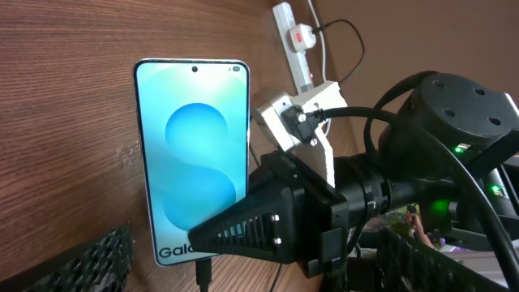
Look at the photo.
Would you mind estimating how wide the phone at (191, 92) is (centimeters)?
7 cm

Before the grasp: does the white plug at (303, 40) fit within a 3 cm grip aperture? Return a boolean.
false

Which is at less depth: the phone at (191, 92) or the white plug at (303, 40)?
the phone

